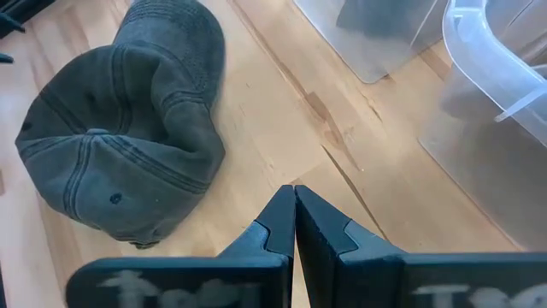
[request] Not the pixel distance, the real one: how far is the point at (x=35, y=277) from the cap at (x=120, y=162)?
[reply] 0.194m
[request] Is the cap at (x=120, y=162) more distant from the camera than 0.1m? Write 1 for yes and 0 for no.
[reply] 1
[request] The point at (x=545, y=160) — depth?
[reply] 0.209m
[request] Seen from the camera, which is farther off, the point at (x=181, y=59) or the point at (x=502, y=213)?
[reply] The point at (x=181, y=59)
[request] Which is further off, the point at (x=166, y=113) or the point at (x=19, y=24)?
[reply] The point at (x=19, y=24)
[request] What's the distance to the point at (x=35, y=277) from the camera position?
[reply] 0.293m
